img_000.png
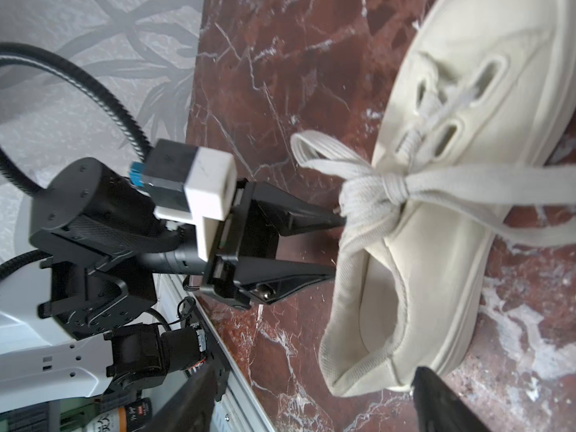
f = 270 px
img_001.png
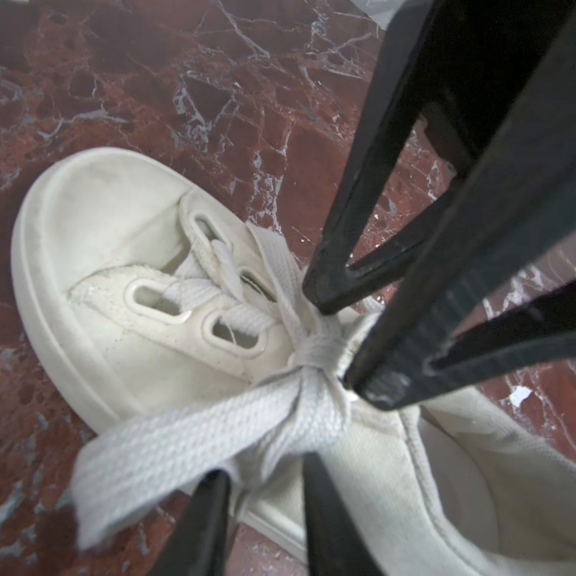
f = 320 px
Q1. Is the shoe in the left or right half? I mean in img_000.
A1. Right

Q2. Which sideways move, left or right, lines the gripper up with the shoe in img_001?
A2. Left

